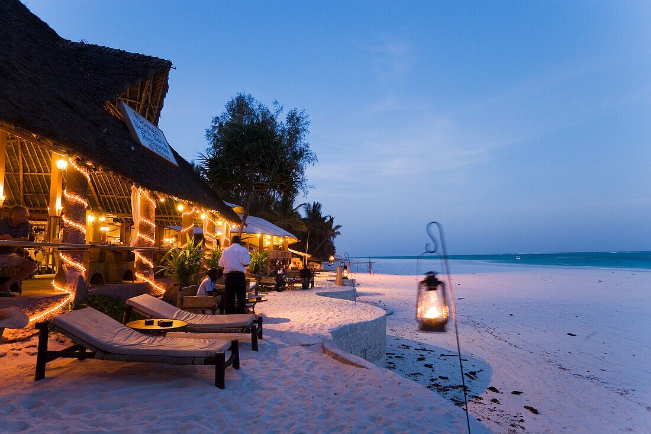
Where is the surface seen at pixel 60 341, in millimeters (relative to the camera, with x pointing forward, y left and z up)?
(4500, 3369, -1581)

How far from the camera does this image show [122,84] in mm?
7891

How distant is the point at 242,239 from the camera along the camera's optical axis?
51.1ft

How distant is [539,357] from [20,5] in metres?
13.1

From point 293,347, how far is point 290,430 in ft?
7.94

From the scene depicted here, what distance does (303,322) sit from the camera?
6.89 metres

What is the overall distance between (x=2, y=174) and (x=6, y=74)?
4.57ft

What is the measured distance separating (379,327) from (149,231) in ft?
18.8

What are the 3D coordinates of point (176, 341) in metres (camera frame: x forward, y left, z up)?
(3.79, 1.60, -1.33)

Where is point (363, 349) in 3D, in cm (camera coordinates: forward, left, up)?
(668, -72, -249)

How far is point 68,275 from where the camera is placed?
5492 millimetres

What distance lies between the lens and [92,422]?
2598 mm

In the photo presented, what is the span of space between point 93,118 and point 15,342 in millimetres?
4217

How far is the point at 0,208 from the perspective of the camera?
25.7ft

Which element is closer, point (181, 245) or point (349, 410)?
point (349, 410)

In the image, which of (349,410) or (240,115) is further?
(240,115)

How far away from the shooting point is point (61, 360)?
403cm

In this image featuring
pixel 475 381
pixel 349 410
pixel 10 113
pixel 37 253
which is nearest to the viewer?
pixel 349 410

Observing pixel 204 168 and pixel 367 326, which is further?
pixel 204 168

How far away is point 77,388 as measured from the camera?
3.24 metres

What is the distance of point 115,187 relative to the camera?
11.2 metres

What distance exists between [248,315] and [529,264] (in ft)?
216

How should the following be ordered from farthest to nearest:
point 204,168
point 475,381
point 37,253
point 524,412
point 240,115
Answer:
point 240,115
point 204,168
point 37,253
point 475,381
point 524,412
